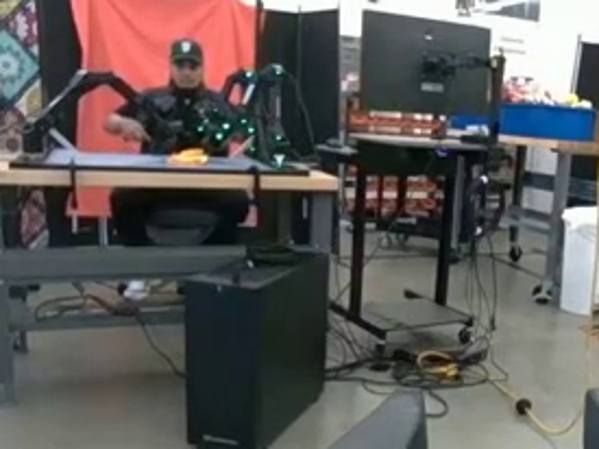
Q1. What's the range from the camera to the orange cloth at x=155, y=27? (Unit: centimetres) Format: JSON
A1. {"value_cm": 352.1}

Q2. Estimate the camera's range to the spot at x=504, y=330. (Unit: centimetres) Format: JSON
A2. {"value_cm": 316.8}

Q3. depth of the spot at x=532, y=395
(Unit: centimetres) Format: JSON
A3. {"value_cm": 246.6}

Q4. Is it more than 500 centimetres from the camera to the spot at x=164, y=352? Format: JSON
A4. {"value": false}

